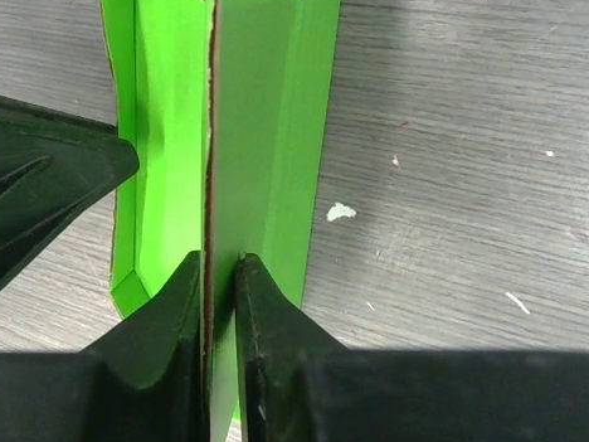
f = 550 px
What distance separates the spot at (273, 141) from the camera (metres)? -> about 0.143m
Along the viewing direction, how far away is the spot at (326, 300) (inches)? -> about 8.4in
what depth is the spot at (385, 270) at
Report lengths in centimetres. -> about 20.0cm
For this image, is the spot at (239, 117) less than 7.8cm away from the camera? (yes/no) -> no
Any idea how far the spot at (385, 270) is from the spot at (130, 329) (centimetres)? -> about 12.6cm
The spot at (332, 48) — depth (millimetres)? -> about 176mm
